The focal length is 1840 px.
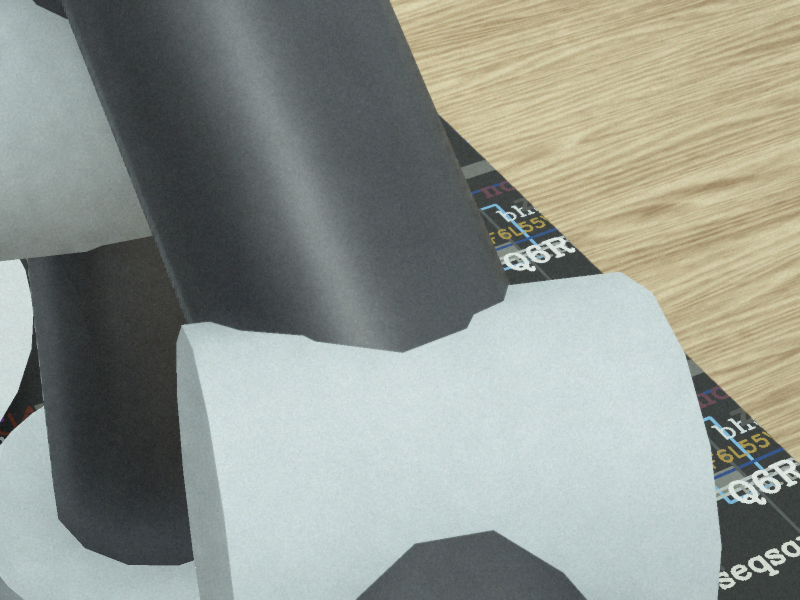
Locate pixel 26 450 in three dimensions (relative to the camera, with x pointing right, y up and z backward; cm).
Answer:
(-12.7, -5.1, -62.5)

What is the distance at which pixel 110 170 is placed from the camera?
471 mm

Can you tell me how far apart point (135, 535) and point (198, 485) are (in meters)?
0.176

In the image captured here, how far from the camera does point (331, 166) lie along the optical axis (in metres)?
0.393

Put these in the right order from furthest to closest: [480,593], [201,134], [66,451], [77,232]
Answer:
[66,451]
[77,232]
[201,134]
[480,593]

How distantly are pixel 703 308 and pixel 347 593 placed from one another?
1.799 m

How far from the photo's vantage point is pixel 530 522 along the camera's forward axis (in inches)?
14.65

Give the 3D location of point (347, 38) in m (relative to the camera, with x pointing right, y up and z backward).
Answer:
(-0.012, 0.057, -0.404)

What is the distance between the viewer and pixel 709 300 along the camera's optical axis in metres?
2.138

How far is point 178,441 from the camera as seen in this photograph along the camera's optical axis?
21.79 inches

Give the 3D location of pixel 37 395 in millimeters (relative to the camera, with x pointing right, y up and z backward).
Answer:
(-137, -36, -696)

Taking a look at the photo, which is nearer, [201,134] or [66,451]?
[201,134]

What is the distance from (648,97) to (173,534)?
1.951m

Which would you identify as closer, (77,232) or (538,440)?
(538,440)

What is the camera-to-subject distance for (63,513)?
1.952 feet

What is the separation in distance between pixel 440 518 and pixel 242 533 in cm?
4.0

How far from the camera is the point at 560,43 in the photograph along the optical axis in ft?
8.369

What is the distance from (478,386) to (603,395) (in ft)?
0.086

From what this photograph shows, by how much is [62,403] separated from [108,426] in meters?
0.017

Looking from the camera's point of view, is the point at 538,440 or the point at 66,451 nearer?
the point at 538,440

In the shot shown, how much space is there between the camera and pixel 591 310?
398 mm

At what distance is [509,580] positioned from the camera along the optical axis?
0.365 metres

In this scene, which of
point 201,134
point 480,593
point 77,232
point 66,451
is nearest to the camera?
point 480,593
